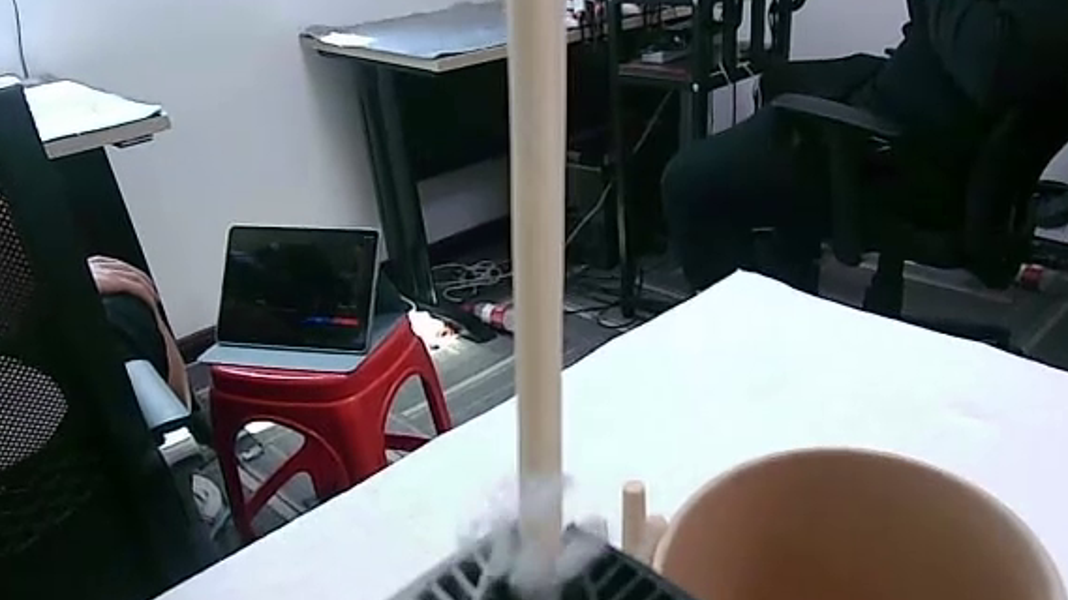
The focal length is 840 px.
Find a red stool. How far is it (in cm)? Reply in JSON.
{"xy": [338, 413], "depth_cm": 126.8}
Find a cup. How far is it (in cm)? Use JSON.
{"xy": [926, 595], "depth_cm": 18.9}
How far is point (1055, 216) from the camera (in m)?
2.544
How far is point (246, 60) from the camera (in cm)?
219.9
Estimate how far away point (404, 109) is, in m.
2.338
